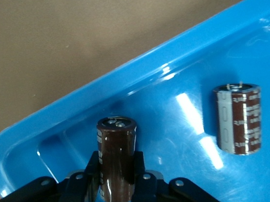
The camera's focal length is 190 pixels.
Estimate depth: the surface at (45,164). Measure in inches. 6.4 inches
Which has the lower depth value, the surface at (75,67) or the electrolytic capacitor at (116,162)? The electrolytic capacitor at (116,162)
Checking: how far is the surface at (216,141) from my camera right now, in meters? 0.163 meters
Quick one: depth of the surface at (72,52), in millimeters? 147 millimeters
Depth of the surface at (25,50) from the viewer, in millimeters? 146 millimeters
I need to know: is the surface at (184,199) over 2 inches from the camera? Yes
